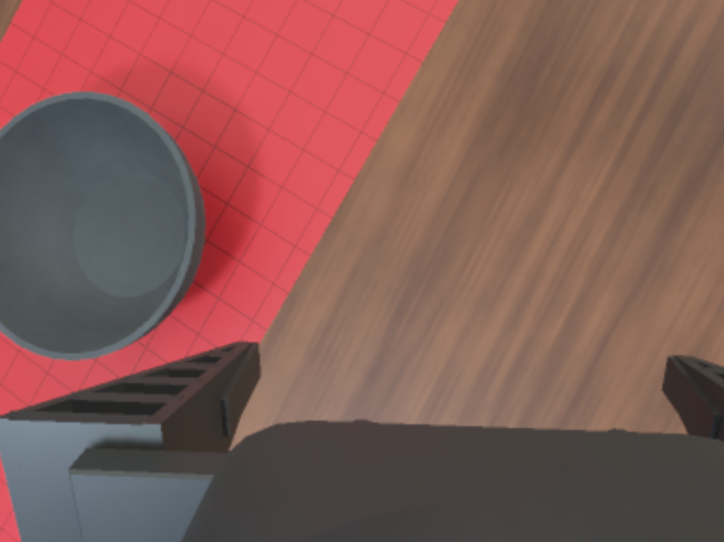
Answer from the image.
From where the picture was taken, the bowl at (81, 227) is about 309 millimeters away.
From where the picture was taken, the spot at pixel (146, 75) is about 308 millimeters away.
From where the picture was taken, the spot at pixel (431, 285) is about 266 millimeters away.
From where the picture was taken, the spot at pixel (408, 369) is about 267 millimeters away.
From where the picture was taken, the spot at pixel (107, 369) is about 306 millimeters away.
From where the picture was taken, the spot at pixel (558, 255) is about 253 millimeters away.
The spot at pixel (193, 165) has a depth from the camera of 299 millimeters.
